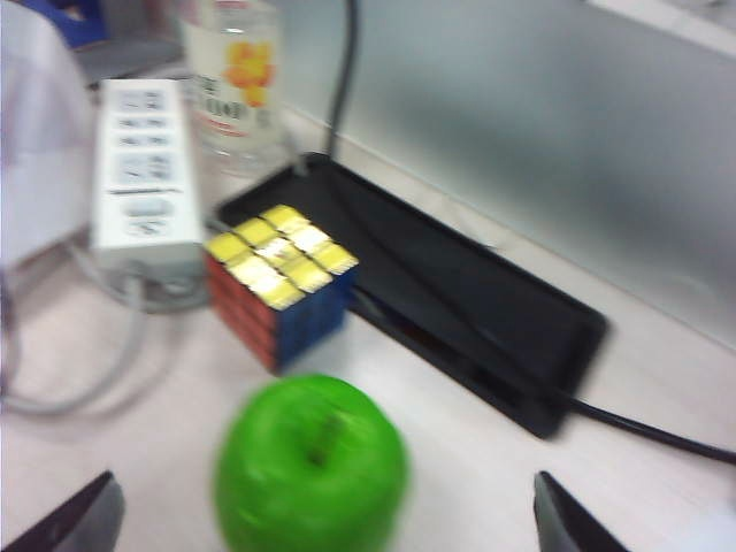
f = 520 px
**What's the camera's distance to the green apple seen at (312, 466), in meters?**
Depth: 0.193 meters.

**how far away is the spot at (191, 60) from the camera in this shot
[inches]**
Roughly 13.9 inches from the viewpoint.

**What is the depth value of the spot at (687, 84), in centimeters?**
Looks like 29.7 centimeters.

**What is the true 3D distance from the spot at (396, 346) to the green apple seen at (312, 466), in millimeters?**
Straight line: 130 millimeters.

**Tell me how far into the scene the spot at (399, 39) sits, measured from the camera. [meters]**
About 0.386 meters.

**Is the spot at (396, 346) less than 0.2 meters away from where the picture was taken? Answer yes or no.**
No.

